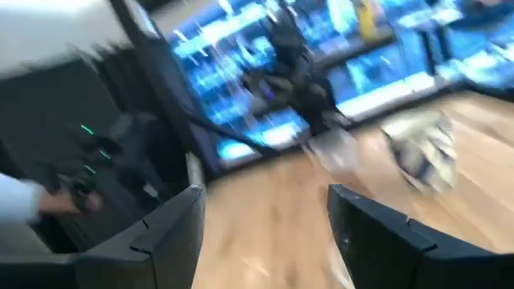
Q: lateral offset of the cup at <432, 175> from the end effector's fingertips. (Unit: m) -> Right: 0.274 meters.
In the direction the gripper is pointing, how far off is the cup at <432, 175>, in m? -> Roughly 0.277 meters.
